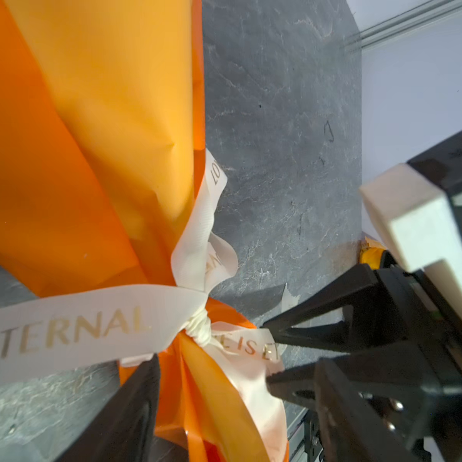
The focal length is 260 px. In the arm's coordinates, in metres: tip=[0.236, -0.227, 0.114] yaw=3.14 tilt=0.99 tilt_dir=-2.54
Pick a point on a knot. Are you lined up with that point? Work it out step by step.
Knot: pixel (196, 324)
Spot straight below the gripper: (95, 320)
Gap right in the picture ≈ 0.024 m
Gap up in the picture ≈ 0.004 m
Picture right, in the arm's axes = (cos(yaw), sin(yaw)) = (cos(3.14), sin(3.14)) = (-1.000, 0.002)
Picture up, in the arm's axes = (-sin(yaw), cos(yaw)) = (-0.002, -1.000)
Move = gap right × picture right + gap up × picture up = 0.024 × (-1.000, 0.002) + 0.004 × (-0.002, -1.000) = (-0.024, -0.004) m
New position = tip + move = (0.236, -0.227) + (-0.024, -0.004) = (0.212, -0.231) m
Length of the move = √((-0.024)² + (-0.004)²) = 0.024 m
Lined up (within 0.02 m)? 0.024 ≥ 0.02, so no
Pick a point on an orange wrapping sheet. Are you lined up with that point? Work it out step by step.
Orange wrapping sheet: pixel (73, 111)
Spot straight below the gripper: (95, 320)
Gap right in the picture ≈ -0.036 m
Gap up in the picture ≈ 0.092 m
Picture right, in the arm's axes = (cos(yaw), sin(yaw)) = (cos(3.14), sin(3.14)) = (-1.000, 0.002)
Picture up, in the arm's axes = (-sin(yaw), cos(yaw)) = (-0.002, -1.000)
Move = gap right × picture right + gap up × picture up = -0.036 × (-1.000, 0.002) + 0.092 × (-0.002, -1.000) = (0.036, -0.092) m
New position = tip + move = (0.236, -0.227) + (0.036, -0.092) = (0.272, -0.319) m
Length of the move = √(0.036² + (-0.092)²) = 0.099 m
Lined up (within 0.02 m)? 0.099 ≥ 0.02, so no
